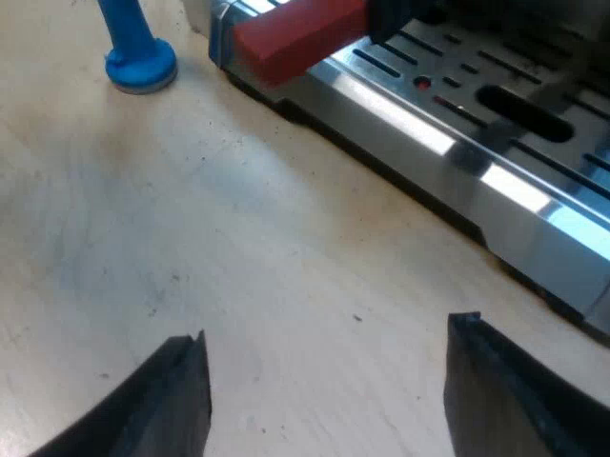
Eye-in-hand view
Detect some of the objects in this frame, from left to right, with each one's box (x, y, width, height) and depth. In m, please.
- blue coffee tamper: [98, 0, 79, 94]; 0.410 m
- silver metal drip tray: [210, 0, 400, 335]; 0.303 m
- red block: [234, 0, 134, 86]; 0.200 m

